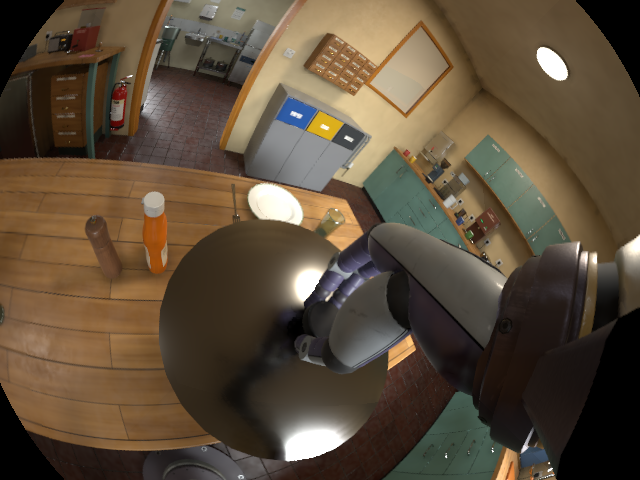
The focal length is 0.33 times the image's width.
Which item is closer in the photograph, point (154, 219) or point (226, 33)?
point (154, 219)

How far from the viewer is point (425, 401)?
1457 mm

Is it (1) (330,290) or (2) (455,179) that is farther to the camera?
(2) (455,179)

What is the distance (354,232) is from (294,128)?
4.132 feet

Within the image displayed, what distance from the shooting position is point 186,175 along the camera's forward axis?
592mm

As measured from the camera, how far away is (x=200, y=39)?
2256 mm

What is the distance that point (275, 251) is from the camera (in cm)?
21.3

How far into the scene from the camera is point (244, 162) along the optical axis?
2.050 meters

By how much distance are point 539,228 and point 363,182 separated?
2605 millimetres

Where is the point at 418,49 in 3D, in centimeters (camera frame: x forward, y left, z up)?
(252.6, -187.0, 361.6)

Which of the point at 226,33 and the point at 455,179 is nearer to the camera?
the point at 455,179

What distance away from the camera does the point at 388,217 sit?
281.4 centimetres

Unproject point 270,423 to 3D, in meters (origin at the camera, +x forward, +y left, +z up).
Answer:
(0.119, 0.039, -0.145)

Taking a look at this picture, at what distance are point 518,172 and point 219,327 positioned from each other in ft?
9.672

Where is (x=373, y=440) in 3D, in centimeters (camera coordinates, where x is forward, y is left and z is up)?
(101.1, -39.1, -146.4)

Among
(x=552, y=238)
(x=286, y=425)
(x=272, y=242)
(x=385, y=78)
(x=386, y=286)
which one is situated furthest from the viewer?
(x=385, y=78)

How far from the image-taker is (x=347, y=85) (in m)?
1.631

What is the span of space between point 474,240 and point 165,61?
6.452m

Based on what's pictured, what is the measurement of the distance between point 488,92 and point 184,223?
3.944 meters

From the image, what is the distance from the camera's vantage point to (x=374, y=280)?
8.6cm

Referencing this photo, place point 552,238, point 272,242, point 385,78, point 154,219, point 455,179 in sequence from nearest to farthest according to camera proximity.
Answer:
1. point 272,242
2. point 154,219
3. point 552,238
4. point 455,179
5. point 385,78

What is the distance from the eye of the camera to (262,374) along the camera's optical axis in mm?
138

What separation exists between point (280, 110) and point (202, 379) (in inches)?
71.48
